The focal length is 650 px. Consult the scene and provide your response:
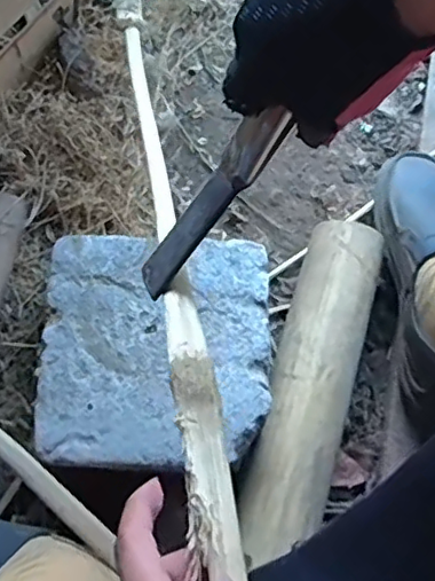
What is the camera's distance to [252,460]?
58.6 centimetres

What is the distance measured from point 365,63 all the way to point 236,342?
30.6 cm

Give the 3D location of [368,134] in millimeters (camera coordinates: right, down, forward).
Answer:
(179, -187, 780)

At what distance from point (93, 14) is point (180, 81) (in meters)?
0.127

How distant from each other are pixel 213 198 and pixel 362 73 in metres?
0.119

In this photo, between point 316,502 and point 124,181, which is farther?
point 124,181

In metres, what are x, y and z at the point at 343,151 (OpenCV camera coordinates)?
(0.147, -0.164, 0.768)

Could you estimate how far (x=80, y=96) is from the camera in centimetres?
68.0

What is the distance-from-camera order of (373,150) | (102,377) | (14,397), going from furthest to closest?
(373,150), (14,397), (102,377)

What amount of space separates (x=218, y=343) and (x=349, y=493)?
19.9 centimetres

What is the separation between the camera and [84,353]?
0.558 metres

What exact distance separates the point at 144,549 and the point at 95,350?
11.02 inches

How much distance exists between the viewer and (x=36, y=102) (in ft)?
2.200

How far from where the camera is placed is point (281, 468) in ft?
1.900

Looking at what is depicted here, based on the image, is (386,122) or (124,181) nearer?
(124,181)

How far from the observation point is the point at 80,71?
0.678 metres

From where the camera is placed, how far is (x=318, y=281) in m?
0.640

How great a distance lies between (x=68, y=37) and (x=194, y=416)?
19.58 inches

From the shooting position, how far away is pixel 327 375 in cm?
60.7

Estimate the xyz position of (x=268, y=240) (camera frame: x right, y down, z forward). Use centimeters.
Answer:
(5.4, -5.7, 71.7)

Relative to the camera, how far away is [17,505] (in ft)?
2.049

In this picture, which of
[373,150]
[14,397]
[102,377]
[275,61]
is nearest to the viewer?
[275,61]
